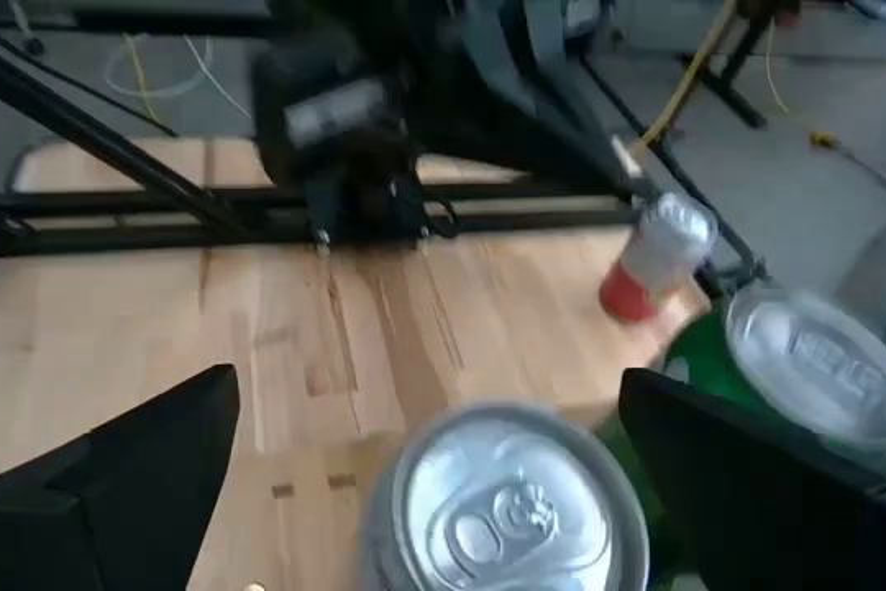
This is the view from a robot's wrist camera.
[request] Would the robot find the pink can seen at column 653, row 253 too wide for its fingers, which open to 0.031 m? Answer in JSON.
[reply] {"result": true}
[request] Is the pink can seen at column 653, row 253 farther from the camera than the green can seen at column 793, row 370? Answer farther if so, closer if not. Answer in JSON.
[reply] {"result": "farther"}
[request] In image coordinates, must the pink can seen at column 653, row 253 move up or down to reach the green can seen at column 793, row 370? Answer in JSON.
[reply] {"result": "down"}
